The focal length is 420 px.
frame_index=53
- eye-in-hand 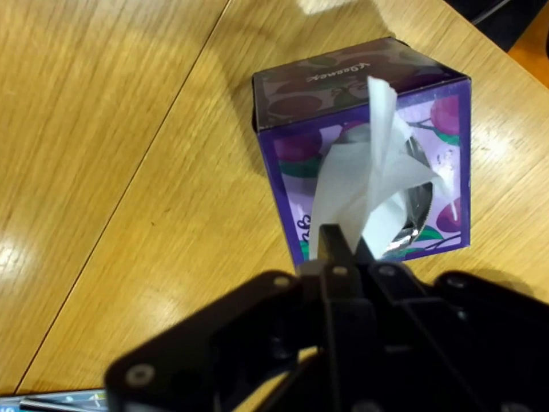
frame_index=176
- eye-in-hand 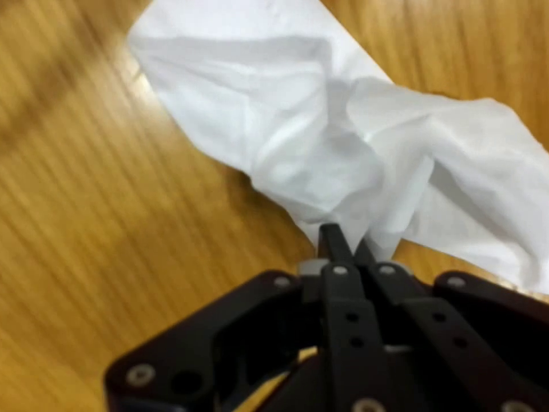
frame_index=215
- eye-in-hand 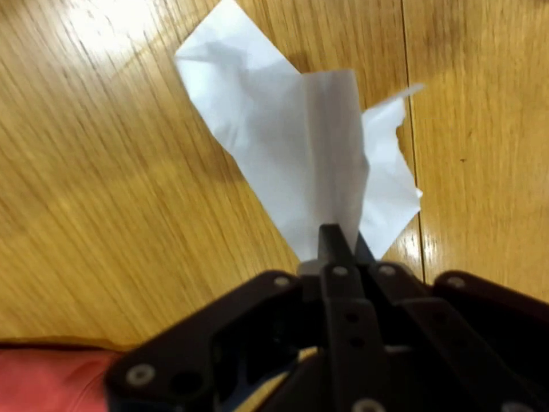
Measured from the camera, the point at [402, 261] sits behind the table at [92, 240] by 64 millimeters.
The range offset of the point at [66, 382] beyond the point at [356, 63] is 57 millimeters.
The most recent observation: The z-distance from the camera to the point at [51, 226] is 295 millimeters.
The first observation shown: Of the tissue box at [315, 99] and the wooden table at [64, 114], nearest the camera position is the tissue box.
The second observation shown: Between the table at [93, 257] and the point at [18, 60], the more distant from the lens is the table at [93, 257].
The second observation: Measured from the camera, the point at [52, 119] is 160 millimeters away.
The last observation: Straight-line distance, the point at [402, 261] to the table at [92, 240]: 256 millimeters.
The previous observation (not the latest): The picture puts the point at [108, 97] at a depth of 157 millimeters.
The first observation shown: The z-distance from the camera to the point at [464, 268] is 459 millimeters.
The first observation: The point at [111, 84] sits 330 millimeters from the camera.
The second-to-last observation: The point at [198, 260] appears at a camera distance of 193 millimeters.
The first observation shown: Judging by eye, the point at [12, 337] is 460 millimeters from the camera.
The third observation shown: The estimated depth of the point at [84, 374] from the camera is 334 millimeters.
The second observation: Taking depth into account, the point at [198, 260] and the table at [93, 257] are 48 millimeters apart.
